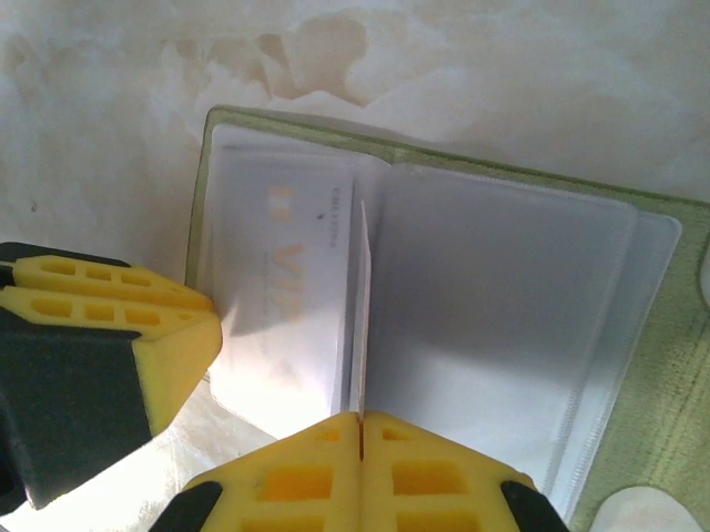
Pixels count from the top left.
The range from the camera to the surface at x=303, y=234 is 5.9 inches.
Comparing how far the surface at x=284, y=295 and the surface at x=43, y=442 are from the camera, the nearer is the surface at x=43, y=442.
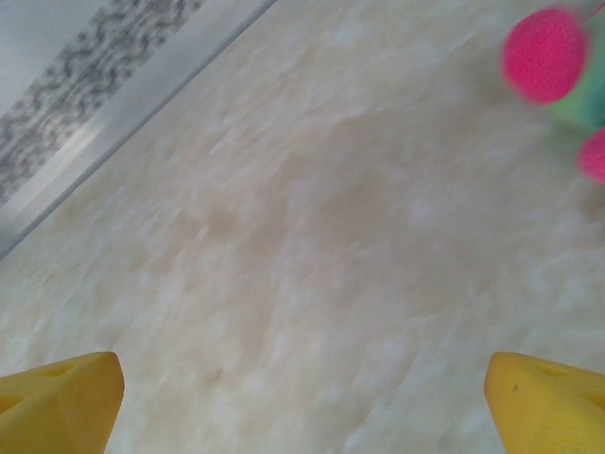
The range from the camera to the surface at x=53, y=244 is 19.3 inches.
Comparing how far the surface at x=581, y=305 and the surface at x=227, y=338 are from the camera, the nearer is the surface at x=581, y=305.
